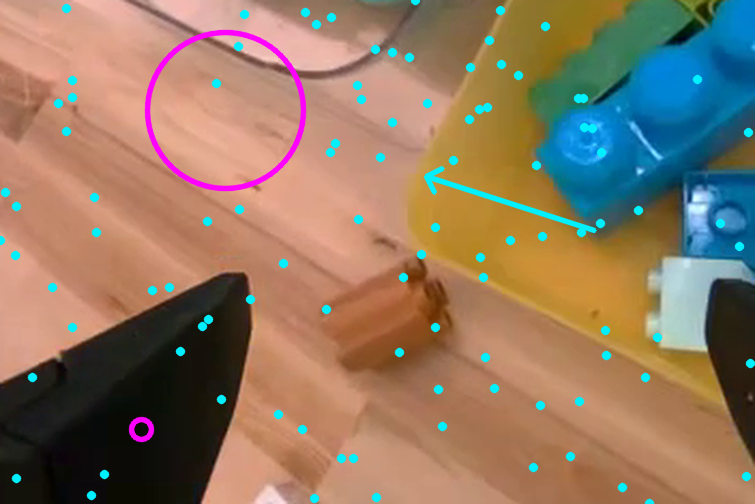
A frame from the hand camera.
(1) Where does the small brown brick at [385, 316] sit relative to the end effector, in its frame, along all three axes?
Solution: 2.3 centimetres left, then 8.2 centimetres down, then 13.4 centimetres forward
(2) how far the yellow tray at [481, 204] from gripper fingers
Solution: 16.3 centimetres
